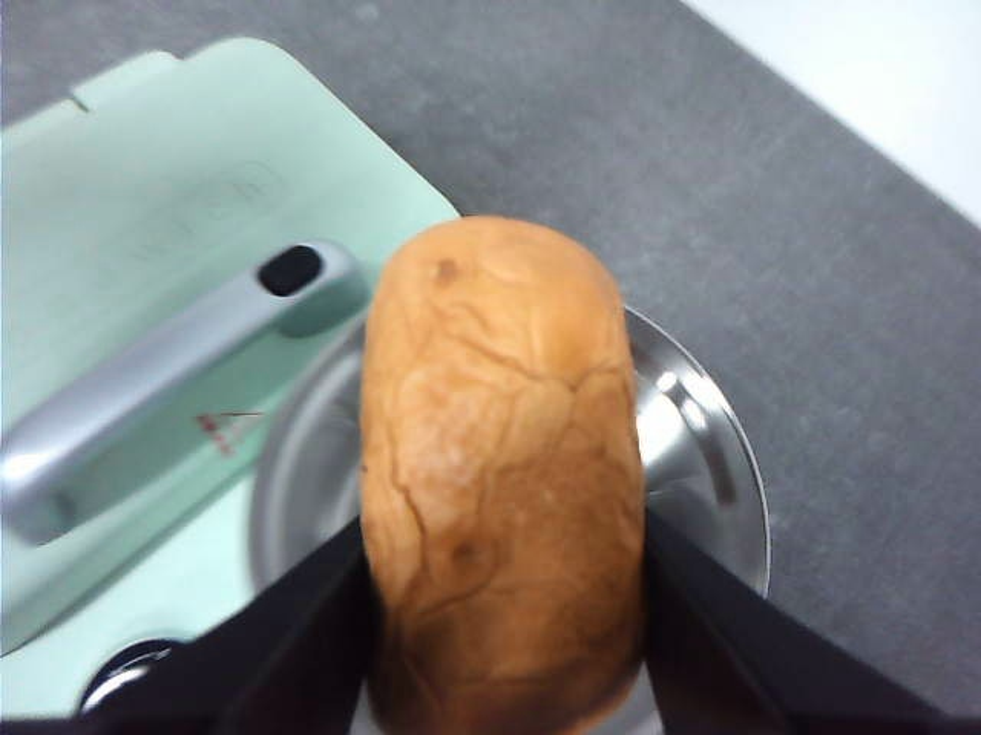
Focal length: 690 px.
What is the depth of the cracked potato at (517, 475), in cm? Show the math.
Real size ≈ 4.5 cm
Edges: (360, 475), (643, 475)
Size in pixels = 643 - 360 = 283 px
Depth = focal length * real size / size in pixels = 690 * 4.5 / 283 = 11.0 cm
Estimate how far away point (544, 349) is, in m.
0.11
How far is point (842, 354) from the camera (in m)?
0.41
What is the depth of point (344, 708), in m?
0.10
